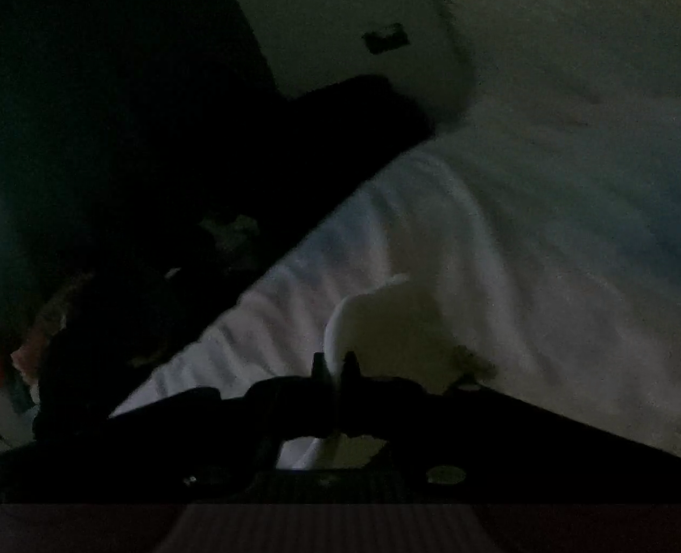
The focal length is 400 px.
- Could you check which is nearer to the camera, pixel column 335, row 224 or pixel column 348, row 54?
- pixel column 335, row 224
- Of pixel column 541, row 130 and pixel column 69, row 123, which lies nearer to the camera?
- pixel column 541, row 130
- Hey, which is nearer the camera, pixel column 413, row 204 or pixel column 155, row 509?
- pixel column 155, row 509
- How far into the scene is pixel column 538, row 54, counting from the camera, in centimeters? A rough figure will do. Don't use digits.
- sixty-three centimetres
